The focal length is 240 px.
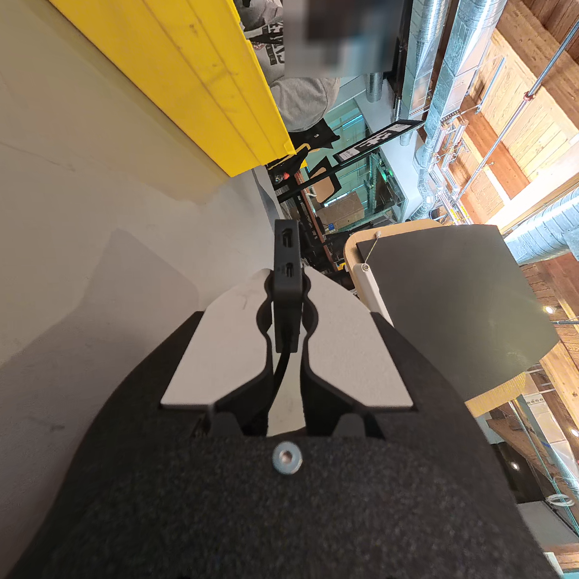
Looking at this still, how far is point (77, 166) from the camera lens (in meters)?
0.131

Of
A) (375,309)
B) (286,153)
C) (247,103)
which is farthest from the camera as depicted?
(375,309)

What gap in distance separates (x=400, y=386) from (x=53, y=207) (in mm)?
158

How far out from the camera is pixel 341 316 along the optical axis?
0.092m

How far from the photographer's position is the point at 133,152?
0.178 meters

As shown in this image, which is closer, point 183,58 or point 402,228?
point 183,58

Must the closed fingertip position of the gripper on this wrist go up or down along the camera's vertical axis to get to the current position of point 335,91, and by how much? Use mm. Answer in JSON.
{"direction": "up", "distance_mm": 768}

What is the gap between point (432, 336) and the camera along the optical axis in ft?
1.275

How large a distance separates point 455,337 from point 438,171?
5.548 metres

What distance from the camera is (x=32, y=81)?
0.125 metres

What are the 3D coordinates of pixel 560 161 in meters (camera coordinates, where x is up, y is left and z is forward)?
(1.183, -2.503, 2.244)

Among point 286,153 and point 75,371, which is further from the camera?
point 286,153

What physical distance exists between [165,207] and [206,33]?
13.8 centimetres

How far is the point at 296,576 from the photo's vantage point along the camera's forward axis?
0.036 metres

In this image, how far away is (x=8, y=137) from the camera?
10.4 cm

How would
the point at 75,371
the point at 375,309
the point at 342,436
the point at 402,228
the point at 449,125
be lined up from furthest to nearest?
the point at 449,125, the point at 402,228, the point at 375,309, the point at 75,371, the point at 342,436

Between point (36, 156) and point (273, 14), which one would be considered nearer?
point (36, 156)

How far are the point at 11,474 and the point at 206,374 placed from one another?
6.4 cm

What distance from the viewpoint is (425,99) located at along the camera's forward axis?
4158 mm

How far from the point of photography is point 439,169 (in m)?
4.665

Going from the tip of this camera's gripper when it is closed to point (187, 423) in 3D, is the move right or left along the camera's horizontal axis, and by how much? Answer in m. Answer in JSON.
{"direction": "left", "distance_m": 0.024}

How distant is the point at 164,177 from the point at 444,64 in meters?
4.500

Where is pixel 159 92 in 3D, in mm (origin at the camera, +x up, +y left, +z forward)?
(181, 119, 222)

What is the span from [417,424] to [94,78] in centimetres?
27.0

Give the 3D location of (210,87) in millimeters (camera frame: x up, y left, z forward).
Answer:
(190, 75, 229)

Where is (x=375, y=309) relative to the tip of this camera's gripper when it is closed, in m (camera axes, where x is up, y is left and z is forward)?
(-0.041, -0.135, 0.237)

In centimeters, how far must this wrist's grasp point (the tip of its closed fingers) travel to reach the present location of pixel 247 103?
21.7
